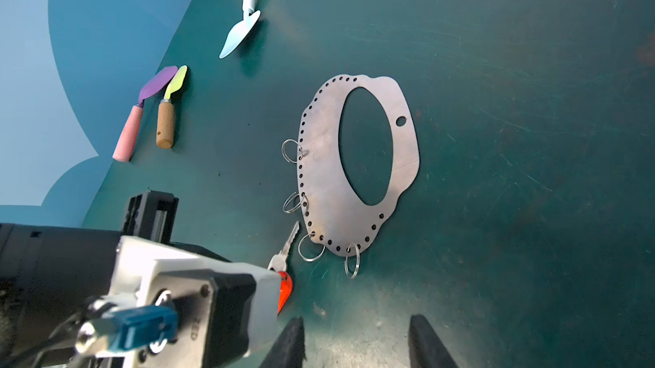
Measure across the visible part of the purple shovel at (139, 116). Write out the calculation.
Physical size ≈ 19.9 cm
Opposite edges: (116, 160), (166, 67)
Size in pixels = √((166 - 116)² + (160 - 67)²) = 106 px
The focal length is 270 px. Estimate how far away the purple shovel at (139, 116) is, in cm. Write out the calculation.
Depth = focal length × physical size / size in pixels = 270 × 19.9 / 106 = 50.7 cm
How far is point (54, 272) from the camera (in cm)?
12.4
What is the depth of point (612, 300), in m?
0.13
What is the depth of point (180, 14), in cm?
67.1
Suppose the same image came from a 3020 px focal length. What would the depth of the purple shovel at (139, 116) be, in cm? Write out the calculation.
Depth = focal length × physical size / size in pixels = 3020 × 19.9 / 106 = 567.0 cm
